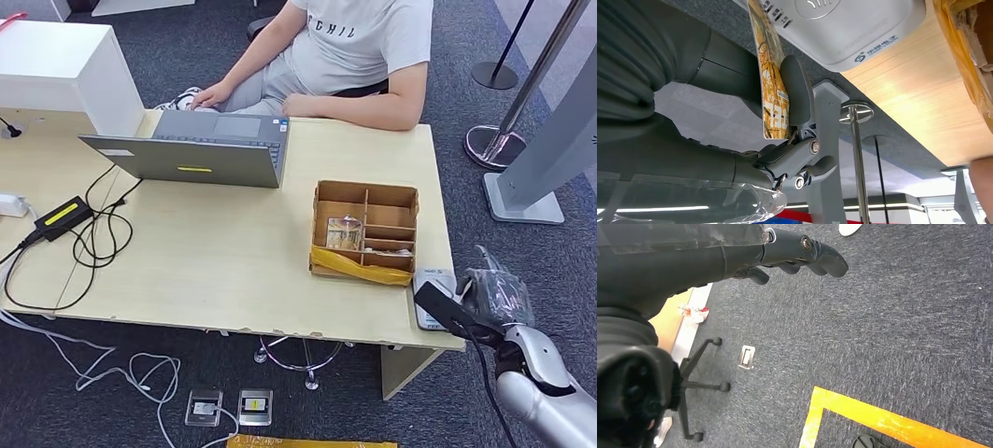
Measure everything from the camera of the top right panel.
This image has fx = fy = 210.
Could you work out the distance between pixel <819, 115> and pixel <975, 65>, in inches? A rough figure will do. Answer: 57
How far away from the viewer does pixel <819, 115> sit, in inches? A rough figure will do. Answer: 62
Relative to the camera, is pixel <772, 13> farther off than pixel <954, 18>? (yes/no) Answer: yes
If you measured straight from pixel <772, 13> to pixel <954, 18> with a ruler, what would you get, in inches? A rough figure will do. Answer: 5
